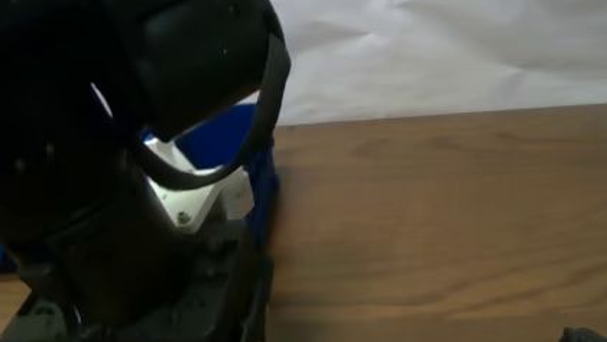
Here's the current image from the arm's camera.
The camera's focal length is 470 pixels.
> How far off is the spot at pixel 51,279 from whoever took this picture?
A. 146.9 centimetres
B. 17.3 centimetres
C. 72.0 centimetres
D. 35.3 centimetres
B. 17.3 centimetres
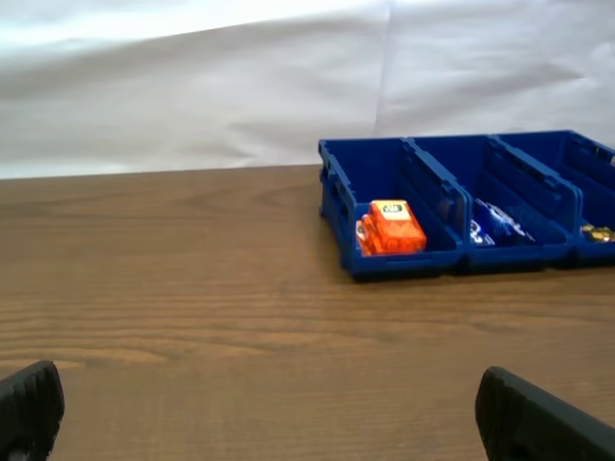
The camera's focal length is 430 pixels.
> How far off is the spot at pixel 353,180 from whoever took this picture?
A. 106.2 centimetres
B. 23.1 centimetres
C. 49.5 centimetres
C. 49.5 centimetres
